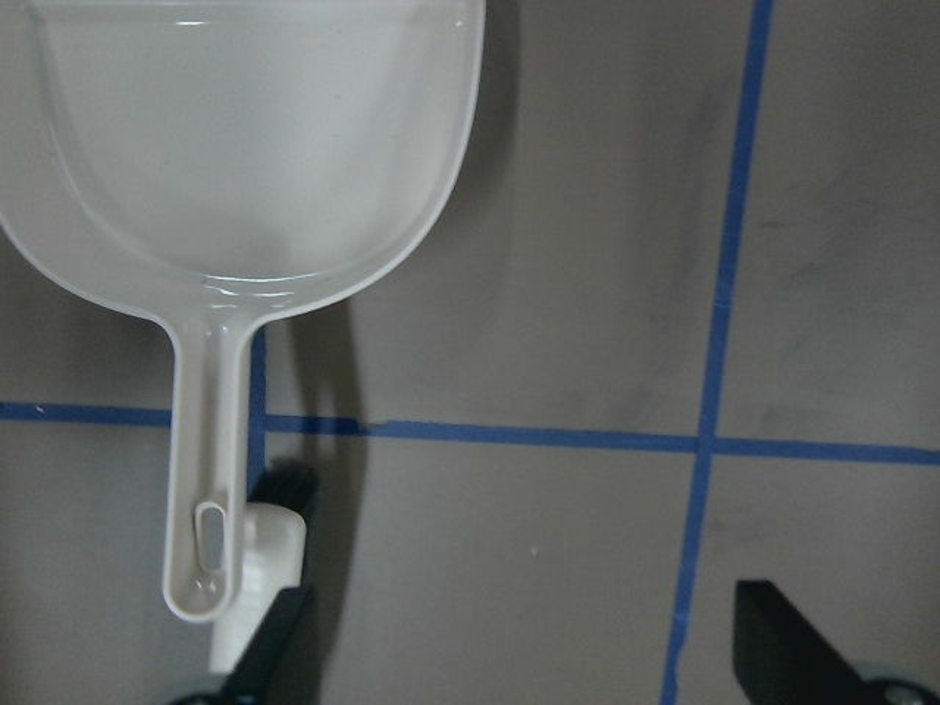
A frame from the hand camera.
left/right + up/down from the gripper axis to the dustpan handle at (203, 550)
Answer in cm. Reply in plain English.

To line the gripper up with the dustpan handle at (203, 550) in its own frame, it should move 13.0 cm to the left and 4.1 cm down.

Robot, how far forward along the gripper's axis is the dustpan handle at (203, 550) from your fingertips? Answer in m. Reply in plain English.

Depth-wise, along the approach, the dustpan handle at (203, 550) lies in front of the fingers by 0.130 m.

